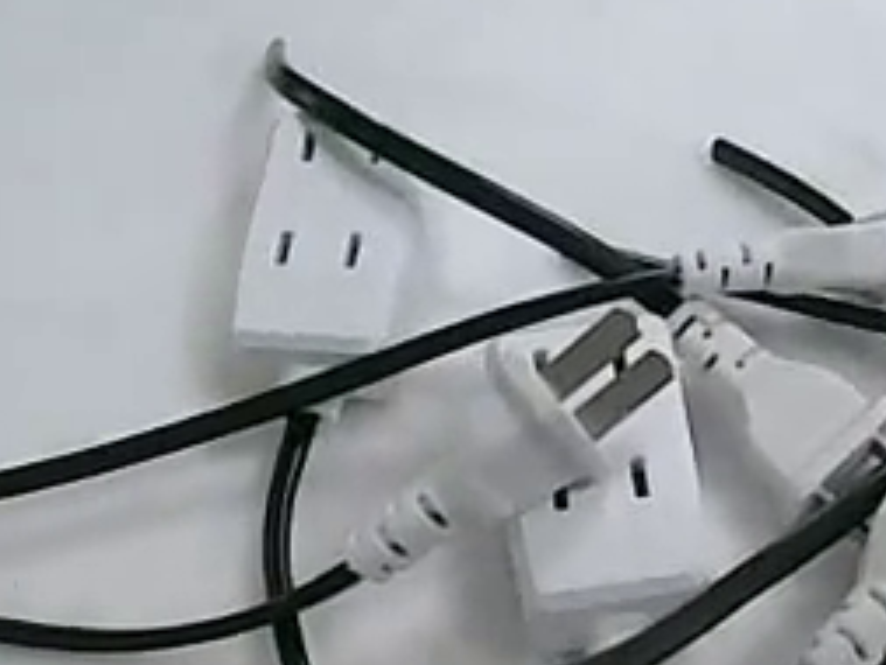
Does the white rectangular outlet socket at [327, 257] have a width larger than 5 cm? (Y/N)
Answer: N
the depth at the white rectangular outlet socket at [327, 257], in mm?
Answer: About 242 mm
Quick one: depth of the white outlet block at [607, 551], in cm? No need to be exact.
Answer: About 21 cm
